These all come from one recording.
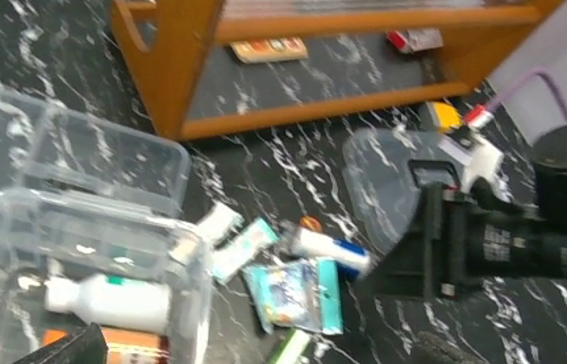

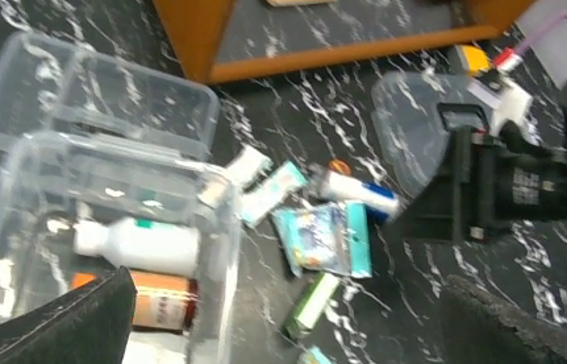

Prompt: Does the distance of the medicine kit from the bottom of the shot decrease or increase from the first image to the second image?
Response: increase

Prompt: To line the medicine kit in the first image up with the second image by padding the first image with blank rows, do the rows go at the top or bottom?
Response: bottom

